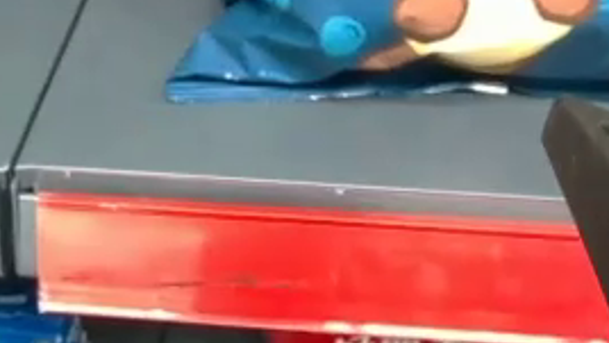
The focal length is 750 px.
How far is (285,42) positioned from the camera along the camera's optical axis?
267mm

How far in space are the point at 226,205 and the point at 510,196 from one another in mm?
90

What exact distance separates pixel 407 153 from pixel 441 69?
0.042 metres

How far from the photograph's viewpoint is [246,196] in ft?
0.786

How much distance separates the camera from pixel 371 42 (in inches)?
10.33

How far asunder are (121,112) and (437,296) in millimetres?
125

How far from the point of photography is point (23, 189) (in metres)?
0.236

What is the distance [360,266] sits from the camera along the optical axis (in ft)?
0.804

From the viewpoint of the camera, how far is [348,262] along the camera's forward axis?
0.245m

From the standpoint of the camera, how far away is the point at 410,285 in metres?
0.248

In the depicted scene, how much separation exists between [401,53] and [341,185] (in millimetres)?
56

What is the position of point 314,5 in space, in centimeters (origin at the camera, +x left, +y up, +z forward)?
(-0.3, 5.8, 25.8)

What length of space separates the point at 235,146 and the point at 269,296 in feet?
0.168

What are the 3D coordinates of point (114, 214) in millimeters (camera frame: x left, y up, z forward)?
(61, -14, 236)

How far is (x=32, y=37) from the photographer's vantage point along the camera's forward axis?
0.292m

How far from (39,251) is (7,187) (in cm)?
2.4

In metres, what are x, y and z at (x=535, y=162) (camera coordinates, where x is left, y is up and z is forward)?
(-0.076, 0.003, 0.258)

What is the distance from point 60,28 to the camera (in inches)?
11.79
